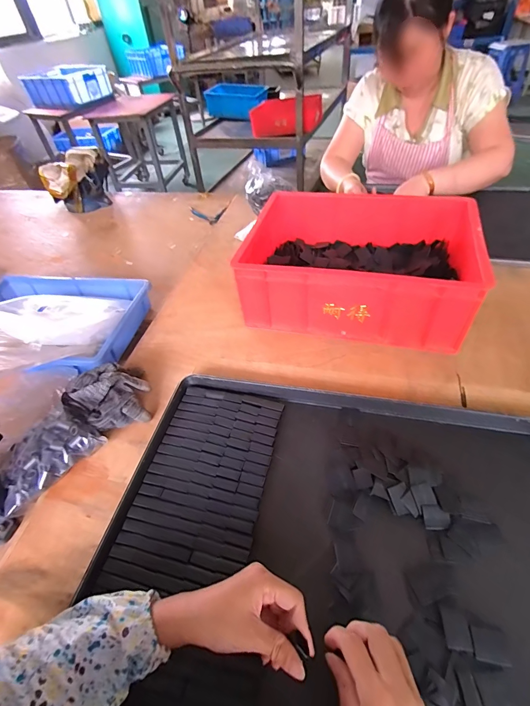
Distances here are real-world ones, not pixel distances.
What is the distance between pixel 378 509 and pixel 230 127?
2.717 metres

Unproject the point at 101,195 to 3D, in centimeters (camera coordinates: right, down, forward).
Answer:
(-56.5, -54.4, 120.3)

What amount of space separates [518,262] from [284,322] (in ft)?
1.713

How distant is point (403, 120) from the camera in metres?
1.013

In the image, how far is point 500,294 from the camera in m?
0.671

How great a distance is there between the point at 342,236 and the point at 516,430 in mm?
506

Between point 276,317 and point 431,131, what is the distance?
2.594 ft

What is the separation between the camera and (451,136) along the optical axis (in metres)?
0.972

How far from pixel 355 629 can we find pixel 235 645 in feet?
0.367

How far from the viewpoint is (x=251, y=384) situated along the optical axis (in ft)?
1.876

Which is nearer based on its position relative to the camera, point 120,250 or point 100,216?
point 120,250

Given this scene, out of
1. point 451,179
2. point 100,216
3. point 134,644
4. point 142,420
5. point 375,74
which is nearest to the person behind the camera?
point 134,644

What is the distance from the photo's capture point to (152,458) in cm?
49.5

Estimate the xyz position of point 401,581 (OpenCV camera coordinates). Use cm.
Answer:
(14.6, 24.5, 37.4)

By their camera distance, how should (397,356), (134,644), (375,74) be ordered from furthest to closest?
(375,74), (397,356), (134,644)

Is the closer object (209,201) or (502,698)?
(502,698)

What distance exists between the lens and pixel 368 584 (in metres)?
0.376

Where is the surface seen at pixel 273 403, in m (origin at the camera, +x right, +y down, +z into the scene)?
(0.013, 0.078, 0.547)

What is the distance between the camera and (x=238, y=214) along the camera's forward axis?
1.037 meters

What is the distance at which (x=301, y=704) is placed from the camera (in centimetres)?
34.3

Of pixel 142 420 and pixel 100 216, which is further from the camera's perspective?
pixel 100 216

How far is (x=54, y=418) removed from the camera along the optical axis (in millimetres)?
524

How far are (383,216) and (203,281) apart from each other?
42.4 cm
